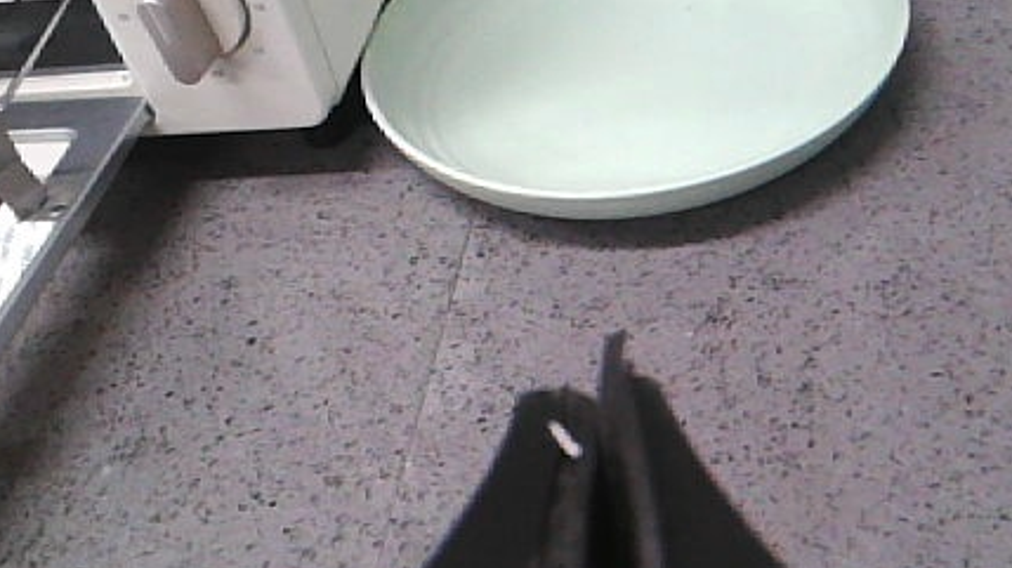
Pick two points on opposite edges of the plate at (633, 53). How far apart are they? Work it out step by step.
Real size: about 18.9 cm
Edge pixels: (367, 94), (906, 11)
Size in the image = sqrt((906 - 367)^2 + (94 - 11)^2) = 545 px
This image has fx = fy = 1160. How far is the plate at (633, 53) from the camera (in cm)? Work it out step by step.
Depth = focal length * real size / size in the image = 1160 * 18.9 / 545 = 40.2 cm
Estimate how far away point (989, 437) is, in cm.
29.6
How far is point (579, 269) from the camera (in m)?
0.37
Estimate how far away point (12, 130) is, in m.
0.41
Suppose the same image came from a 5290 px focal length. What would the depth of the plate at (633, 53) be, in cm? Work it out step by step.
Depth = focal length * real size / size in the image = 5290 * 18.9 / 545 = 183.5 cm
